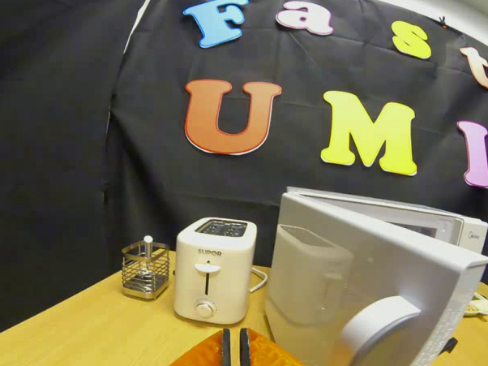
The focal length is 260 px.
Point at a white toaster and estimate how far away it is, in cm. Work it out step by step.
Pixel: (216, 238)
Edges: (175, 265), (249, 274)
Size in the image = sqrt((249 - 175)**2 + (274 - 265)**2) = 75 px
Physical size ~ 11.2 cm
Distance from the camera = focal length * physical size / size in the image = 260 * 11.2 / 75 = 38.8 cm
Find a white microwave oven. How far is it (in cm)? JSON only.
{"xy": [455, 228], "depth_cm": 34.2}
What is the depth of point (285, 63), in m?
0.72
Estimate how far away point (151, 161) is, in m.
0.80
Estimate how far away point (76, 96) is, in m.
0.62
